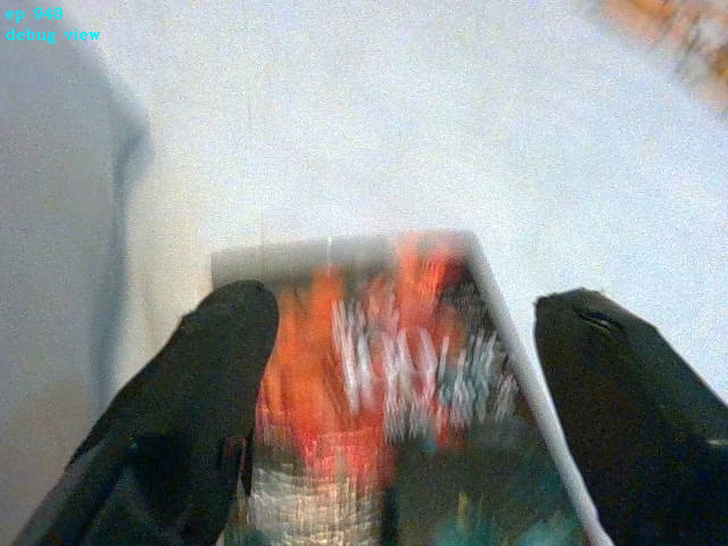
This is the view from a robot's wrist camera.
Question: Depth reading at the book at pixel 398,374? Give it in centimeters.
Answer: 22.4

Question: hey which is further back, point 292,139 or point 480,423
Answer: point 292,139

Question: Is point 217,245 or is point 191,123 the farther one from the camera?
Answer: point 191,123

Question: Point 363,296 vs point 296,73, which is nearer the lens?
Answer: point 363,296

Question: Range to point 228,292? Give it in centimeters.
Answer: 9.7

